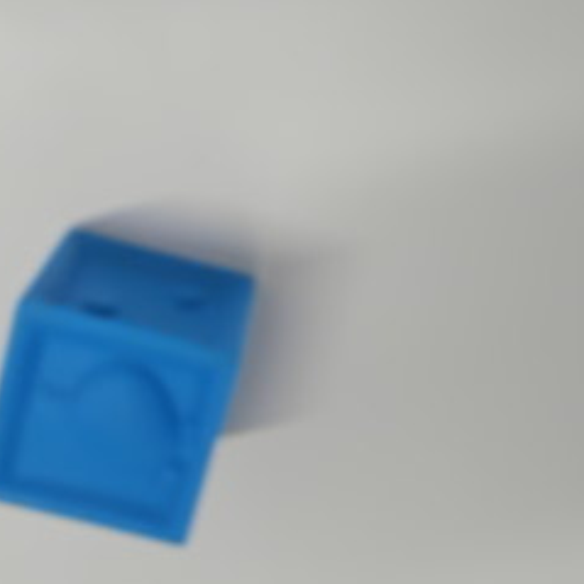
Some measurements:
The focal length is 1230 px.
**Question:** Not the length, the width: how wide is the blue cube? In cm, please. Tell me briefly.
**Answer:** Something like 5.3cm.

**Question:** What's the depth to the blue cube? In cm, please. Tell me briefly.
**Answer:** Roughly 29.4cm from the viewpoint.

